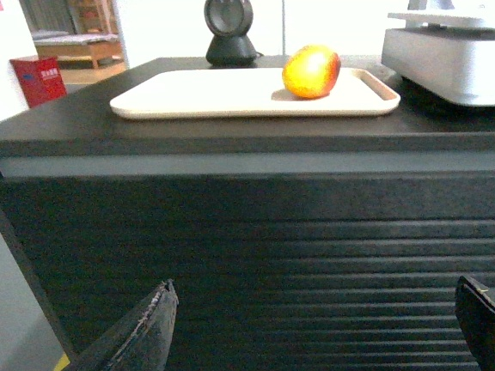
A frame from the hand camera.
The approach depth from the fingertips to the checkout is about 21 cm.
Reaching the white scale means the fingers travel 16 cm to the right, 3 cm up and 25 cm forward.
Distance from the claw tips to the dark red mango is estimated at 33 cm.
